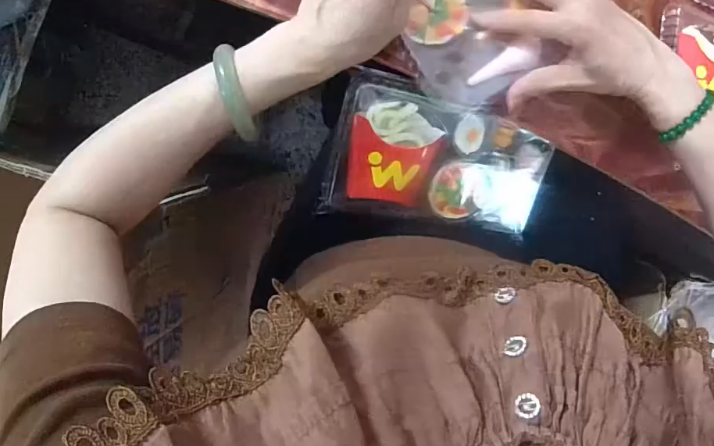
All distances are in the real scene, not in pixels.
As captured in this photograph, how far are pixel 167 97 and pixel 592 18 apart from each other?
0.295 m

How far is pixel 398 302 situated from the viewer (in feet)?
0.759

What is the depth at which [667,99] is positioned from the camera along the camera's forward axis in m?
0.290

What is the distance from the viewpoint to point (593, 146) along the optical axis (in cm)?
36.8

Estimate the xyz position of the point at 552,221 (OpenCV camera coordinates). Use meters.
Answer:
(0.212, -0.002, 0.491)

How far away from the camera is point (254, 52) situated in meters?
0.301

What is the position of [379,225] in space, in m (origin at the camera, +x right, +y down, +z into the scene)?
(0.020, 0.002, 0.437)

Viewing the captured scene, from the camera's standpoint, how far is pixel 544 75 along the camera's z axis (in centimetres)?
32.0

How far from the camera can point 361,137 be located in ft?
1.301

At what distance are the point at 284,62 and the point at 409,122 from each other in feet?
0.460

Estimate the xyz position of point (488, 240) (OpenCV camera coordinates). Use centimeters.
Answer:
(13.0, 1.7, 46.4)

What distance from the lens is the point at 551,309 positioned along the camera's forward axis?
0.217 metres

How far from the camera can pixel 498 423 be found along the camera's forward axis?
185 mm

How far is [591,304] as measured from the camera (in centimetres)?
22.1
